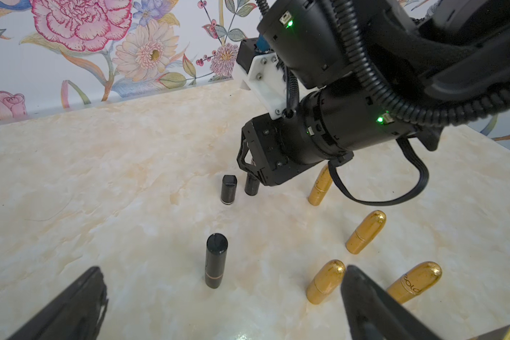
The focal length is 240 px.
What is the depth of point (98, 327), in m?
0.094
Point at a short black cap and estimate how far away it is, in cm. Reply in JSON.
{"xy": [228, 190], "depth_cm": 32.8}
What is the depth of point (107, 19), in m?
0.443
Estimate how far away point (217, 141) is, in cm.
43.9
